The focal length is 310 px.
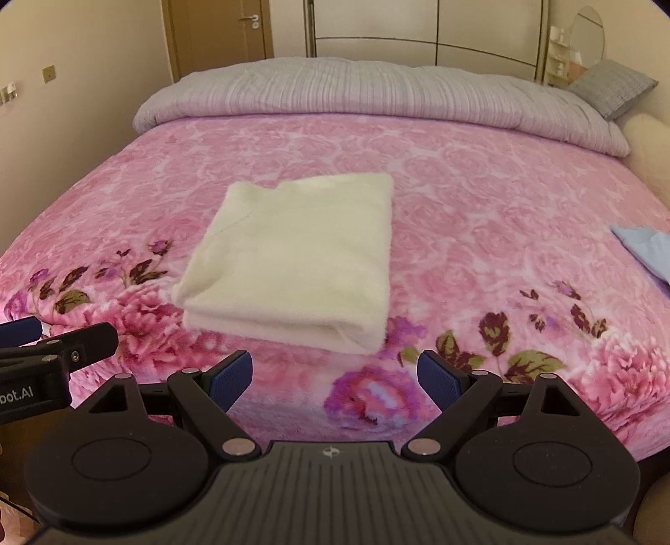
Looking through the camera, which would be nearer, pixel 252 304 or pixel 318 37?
pixel 252 304

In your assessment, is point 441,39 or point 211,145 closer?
point 211,145

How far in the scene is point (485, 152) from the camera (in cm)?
70.2

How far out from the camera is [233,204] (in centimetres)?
38.2

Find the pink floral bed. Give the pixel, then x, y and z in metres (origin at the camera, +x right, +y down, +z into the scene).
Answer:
[461, 201], at (0.233, -0.150, 0.525)

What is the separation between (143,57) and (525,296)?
2.62 meters

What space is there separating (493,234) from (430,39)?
206.0 cm

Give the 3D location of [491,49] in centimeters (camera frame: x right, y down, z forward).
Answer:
(113.7, -169.5, 155.8)

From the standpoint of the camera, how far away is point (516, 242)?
0.43 meters

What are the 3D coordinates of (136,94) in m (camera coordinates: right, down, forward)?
(-1.415, -1.351, 1.578)

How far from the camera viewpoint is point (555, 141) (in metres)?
0.84

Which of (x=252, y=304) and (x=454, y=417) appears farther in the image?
(x=252, y=304)

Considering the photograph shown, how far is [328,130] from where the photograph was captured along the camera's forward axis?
0.79 metres

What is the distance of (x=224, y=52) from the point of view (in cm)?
181.3

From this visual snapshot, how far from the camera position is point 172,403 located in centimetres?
8.0

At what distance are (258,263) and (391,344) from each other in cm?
15.6

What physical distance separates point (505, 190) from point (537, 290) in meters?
0.31

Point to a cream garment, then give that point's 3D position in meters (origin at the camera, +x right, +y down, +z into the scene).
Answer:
[293, 256], at (-0.040, -0.027, 0.308)

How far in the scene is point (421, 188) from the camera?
559 millimetres
